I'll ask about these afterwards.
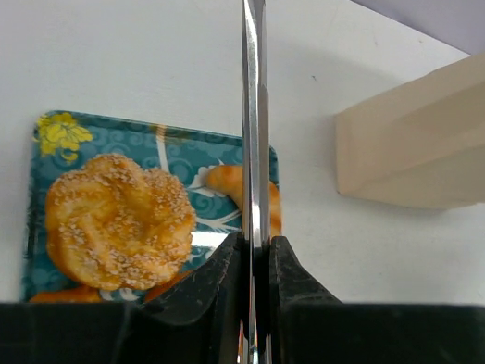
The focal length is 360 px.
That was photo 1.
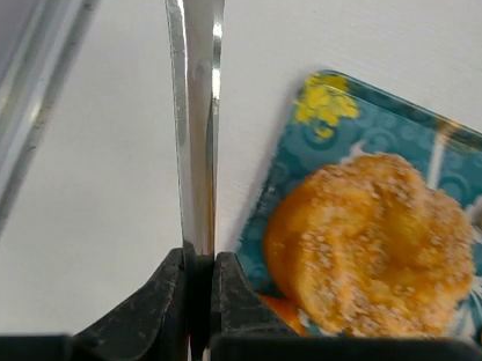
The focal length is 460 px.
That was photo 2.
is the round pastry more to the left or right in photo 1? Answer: left
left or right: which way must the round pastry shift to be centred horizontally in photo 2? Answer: left
